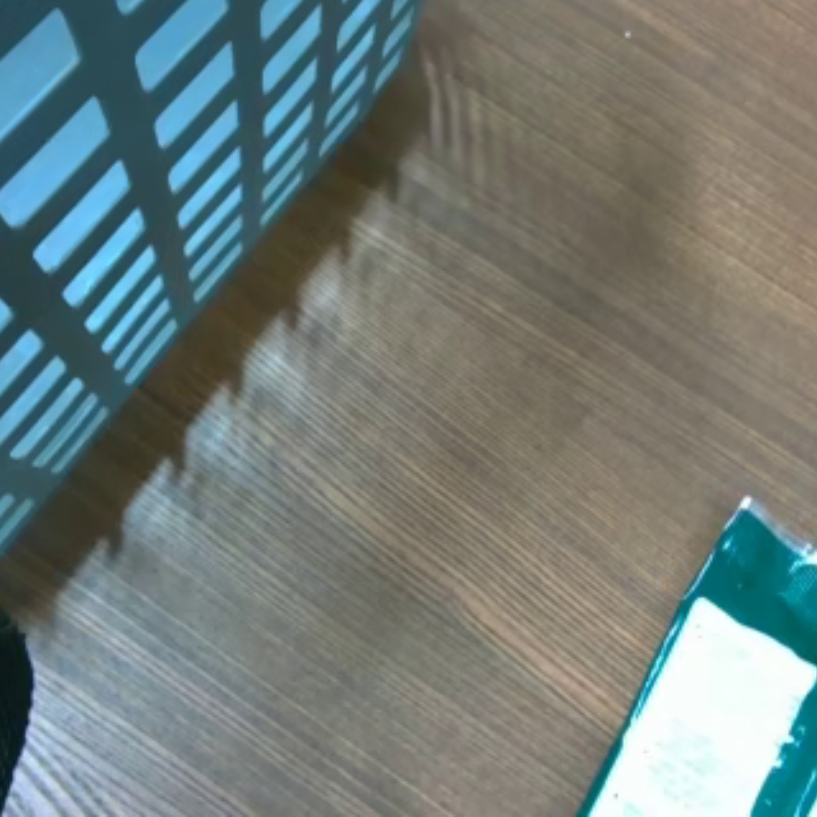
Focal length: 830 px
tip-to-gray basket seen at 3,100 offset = 3 inches to the left, 2 inches up and 2 inches forward
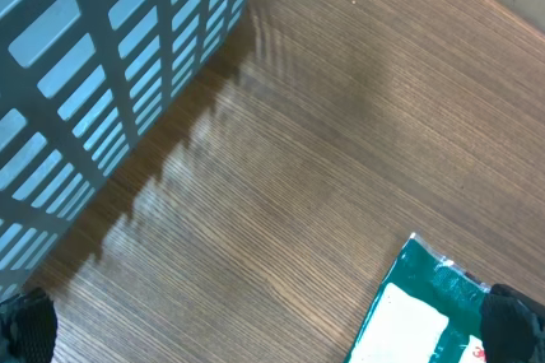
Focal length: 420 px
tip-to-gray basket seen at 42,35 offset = 3 inches to the left, 2 inches up and 2 inches forward
